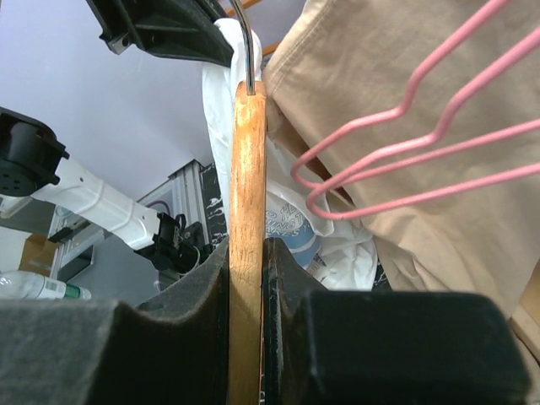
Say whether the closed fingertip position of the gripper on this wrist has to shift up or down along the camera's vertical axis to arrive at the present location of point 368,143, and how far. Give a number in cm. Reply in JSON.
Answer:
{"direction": "up", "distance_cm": 7.3}

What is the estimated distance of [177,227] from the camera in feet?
2.074

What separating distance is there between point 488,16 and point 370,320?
292 mm

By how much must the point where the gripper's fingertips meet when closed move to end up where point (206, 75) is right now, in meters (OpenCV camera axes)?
(-0.043, -0.119, 0.112)

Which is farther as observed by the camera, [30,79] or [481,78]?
[30,79]

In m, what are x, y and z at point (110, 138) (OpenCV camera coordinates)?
(-0.386, -0.161, 0.794)

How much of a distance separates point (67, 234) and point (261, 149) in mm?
1162

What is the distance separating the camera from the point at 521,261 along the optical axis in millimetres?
342

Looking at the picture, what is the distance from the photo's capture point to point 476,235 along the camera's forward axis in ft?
1.190

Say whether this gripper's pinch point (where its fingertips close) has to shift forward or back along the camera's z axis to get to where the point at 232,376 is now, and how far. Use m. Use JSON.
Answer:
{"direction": "back", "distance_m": 0.053}

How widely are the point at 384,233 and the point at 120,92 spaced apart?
0.633 m

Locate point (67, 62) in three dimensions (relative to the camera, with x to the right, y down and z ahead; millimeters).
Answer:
(-403, -283, 650)

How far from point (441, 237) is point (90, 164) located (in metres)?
0.811

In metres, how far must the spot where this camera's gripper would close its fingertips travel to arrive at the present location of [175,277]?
0.617

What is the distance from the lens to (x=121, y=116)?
0.758 metres

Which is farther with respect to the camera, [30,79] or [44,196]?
[30,79]

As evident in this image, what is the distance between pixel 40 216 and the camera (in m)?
1.455

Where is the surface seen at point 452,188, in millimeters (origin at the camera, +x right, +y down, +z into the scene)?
(196, -18, 356)

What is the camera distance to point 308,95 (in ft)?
0.830

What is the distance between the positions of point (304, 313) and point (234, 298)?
0.216ft

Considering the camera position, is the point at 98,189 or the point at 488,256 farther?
the point at 98,189

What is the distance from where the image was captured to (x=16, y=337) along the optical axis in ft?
0.102

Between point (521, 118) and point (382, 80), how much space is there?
0.153 meters

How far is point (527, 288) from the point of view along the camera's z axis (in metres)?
0.389

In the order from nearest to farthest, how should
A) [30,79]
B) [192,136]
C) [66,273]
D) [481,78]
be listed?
1. [481,78]
2. [30,79]
3. [192,136]
4. [66,273]

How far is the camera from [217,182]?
805 millimetres

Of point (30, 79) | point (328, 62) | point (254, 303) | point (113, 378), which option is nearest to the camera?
point (113, 378)
